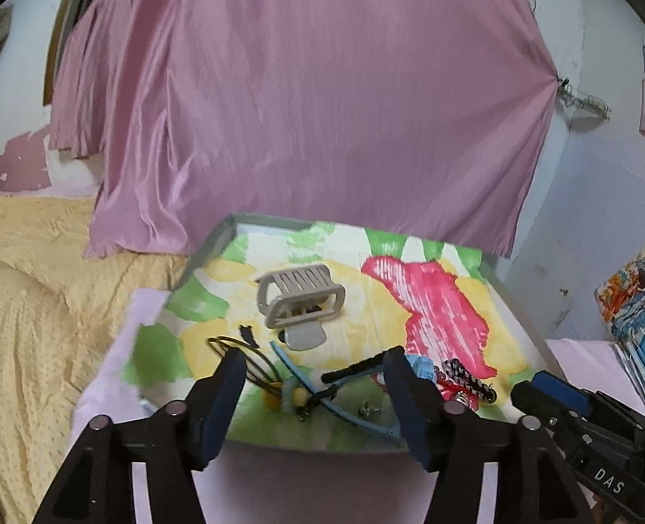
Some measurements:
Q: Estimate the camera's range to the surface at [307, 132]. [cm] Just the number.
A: 79.3
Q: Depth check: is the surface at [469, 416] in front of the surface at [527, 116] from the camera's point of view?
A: Yes.
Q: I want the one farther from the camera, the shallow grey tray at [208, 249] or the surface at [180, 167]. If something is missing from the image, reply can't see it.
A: surface at [180, 167]
